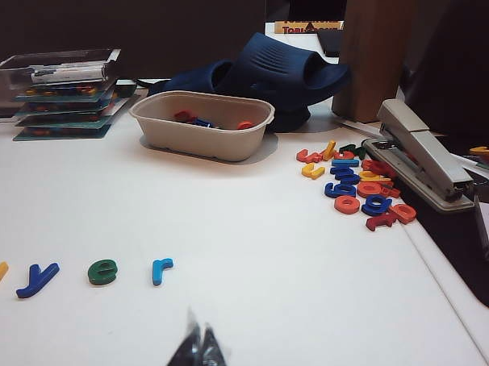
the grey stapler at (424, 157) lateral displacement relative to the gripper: right by 198 millimeters
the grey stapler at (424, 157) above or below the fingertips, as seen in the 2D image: above
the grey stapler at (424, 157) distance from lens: 379 millimeters
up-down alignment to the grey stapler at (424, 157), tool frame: down by 86 millimeters
